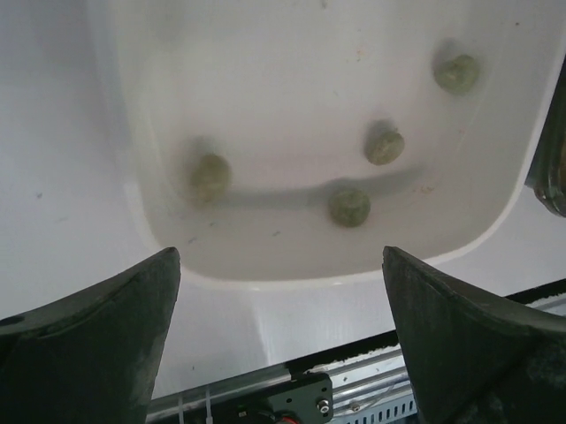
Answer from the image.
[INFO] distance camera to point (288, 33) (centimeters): 24.6
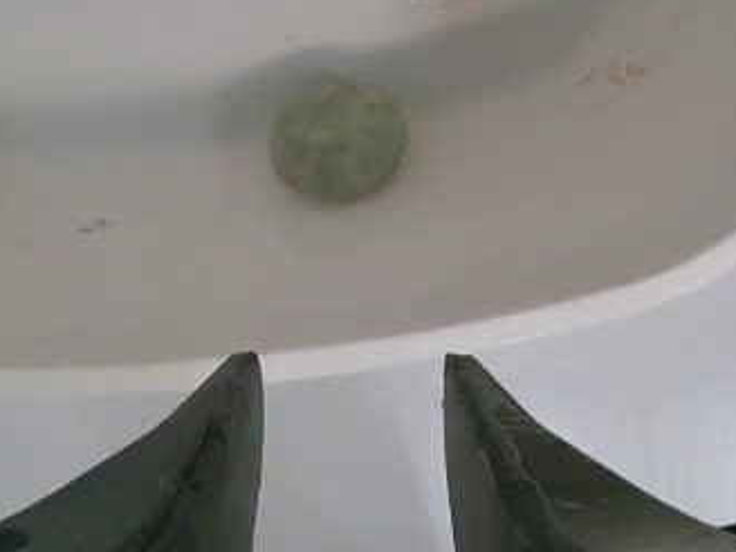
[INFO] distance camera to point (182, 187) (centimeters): 24.4
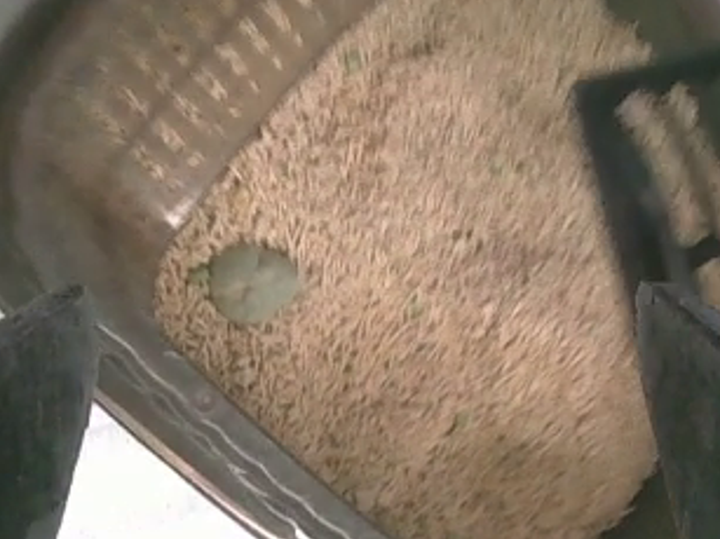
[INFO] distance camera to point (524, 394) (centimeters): 41.3
